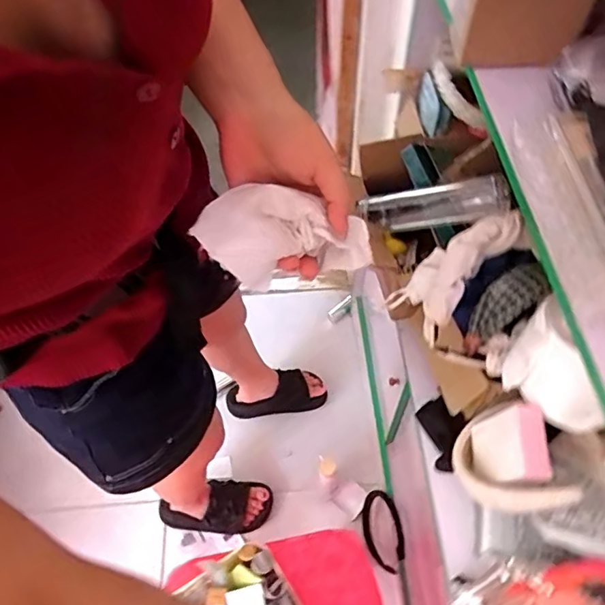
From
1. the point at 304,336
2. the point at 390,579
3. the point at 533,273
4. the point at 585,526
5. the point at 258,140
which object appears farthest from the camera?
the point at 304,336

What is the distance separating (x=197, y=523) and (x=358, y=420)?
1.470 feet

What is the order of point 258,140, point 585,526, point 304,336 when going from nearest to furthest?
1. point 258,140
2. point 585,526
3. point 304,336

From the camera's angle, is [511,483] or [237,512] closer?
[511,483]

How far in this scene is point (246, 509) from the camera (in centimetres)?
112.9

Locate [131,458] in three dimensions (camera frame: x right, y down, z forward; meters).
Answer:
(-0.194, 0.177, 0.592)

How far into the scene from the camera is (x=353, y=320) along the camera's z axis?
1.430 meters

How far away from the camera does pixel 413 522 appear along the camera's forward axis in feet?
3.449

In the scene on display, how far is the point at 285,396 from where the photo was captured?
4.185ft

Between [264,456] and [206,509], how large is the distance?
8.42 inches

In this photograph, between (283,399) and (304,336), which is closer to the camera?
(283,399)

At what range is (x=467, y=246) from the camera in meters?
0.558

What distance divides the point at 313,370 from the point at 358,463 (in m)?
0.274

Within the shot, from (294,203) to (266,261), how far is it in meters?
0.047

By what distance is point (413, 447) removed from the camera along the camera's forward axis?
1.127m

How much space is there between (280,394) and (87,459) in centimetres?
71.6

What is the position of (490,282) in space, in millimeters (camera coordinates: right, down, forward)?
(221, -24, 615)

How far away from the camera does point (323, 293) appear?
1.484 meters

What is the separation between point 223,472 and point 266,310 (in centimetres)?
44.4

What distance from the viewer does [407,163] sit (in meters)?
0.694

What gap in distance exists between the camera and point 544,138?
1.603 feet

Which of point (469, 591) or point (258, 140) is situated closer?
point (258, 140)

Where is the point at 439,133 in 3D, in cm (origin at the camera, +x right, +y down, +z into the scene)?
(21.2, -26.3, 81.3)
